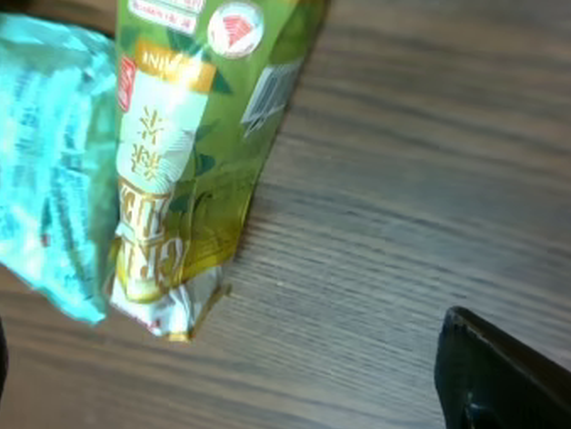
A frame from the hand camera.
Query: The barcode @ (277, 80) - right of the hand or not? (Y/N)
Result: Y
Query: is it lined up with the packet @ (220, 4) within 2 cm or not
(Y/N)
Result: N
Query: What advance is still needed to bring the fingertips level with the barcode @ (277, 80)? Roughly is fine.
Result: 8 cm
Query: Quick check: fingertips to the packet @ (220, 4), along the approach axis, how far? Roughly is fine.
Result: 7 cm
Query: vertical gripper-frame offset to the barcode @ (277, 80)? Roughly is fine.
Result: up by 2 cm
